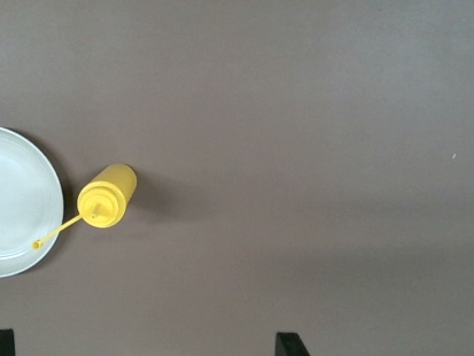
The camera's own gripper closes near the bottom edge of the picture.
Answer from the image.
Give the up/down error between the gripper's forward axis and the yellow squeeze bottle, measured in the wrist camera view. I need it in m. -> up by 0.013m
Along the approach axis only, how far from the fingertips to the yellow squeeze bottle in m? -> roughly 0.273m
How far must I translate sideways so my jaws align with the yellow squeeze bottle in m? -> left by 0.054m
